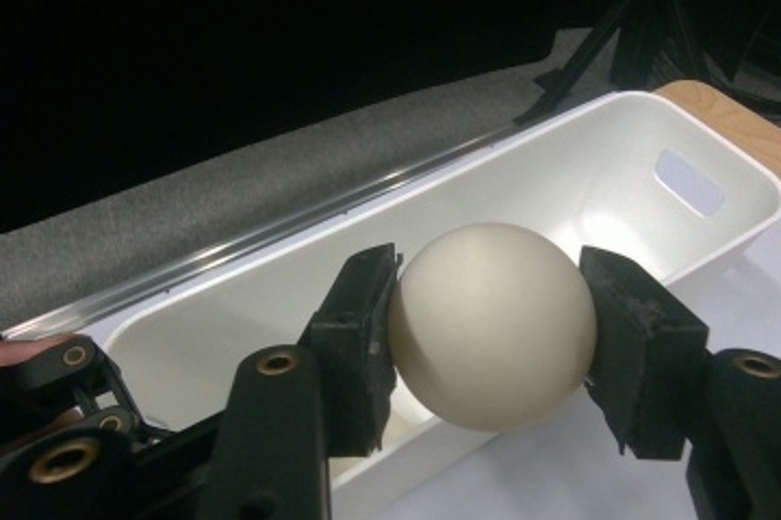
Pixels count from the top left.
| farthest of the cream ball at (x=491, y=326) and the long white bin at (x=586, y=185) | the long white bin |
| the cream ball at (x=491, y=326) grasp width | 3.7cm |
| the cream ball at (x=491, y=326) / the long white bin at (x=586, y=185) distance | 22.9cm |
